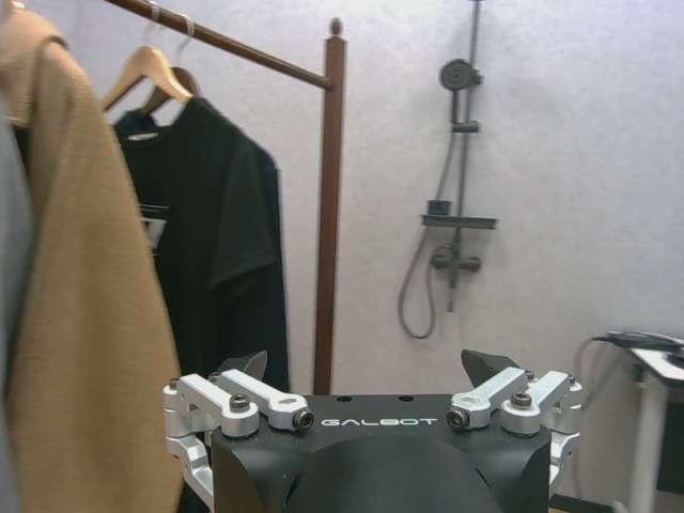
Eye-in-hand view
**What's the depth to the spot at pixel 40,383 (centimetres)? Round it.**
36

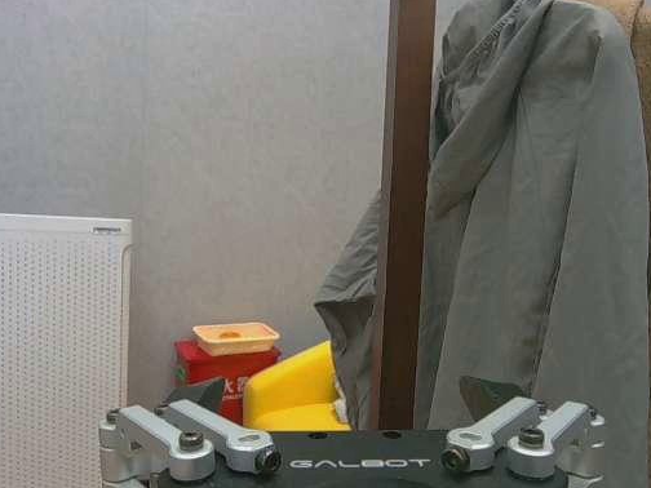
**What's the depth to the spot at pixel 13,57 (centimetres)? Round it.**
143

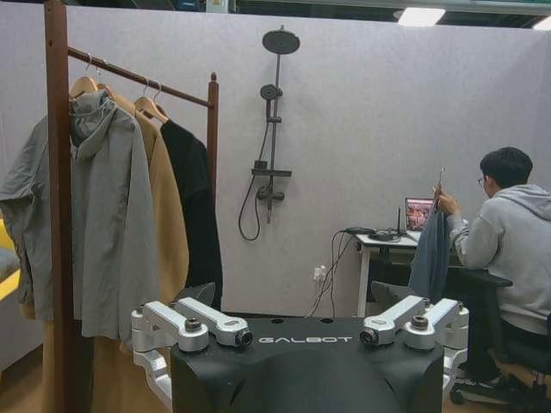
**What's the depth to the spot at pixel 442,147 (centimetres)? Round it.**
228

